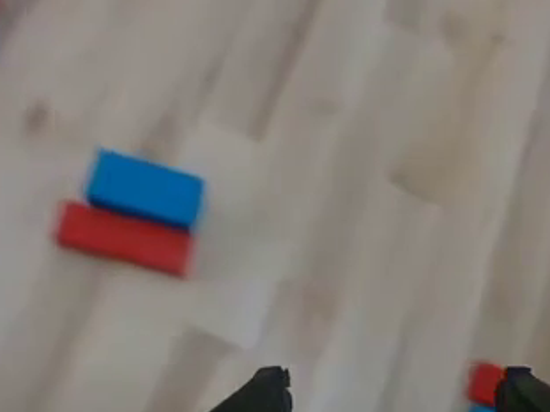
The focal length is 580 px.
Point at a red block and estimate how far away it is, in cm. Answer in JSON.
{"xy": [115, 236], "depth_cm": 32.4}
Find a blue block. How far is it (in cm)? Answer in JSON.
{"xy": [144, 190], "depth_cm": 32.0}
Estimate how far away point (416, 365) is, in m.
0.370
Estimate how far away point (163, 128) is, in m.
0.361
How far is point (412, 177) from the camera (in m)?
0.399
